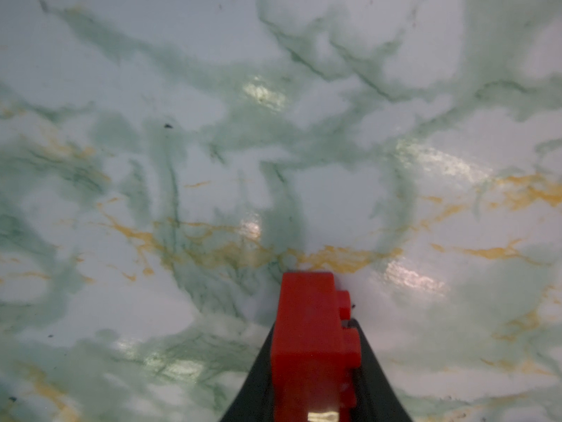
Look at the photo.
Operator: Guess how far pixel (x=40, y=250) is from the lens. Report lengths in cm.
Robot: Its depth is about 10.9 centimetres.
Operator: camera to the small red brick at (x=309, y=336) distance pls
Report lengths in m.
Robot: The small red brick at (x=309, y=336) sits about 0.069 metres away.
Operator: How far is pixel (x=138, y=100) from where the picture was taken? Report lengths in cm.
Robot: Roughly 7.9 centimetres.
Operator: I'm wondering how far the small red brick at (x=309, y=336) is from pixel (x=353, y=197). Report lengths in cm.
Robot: 4.2 centimetres or so.
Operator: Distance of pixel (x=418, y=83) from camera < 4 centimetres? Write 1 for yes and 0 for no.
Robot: 0
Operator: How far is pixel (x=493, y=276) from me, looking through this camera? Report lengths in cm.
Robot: Its depth is about 7.9 centimetres.
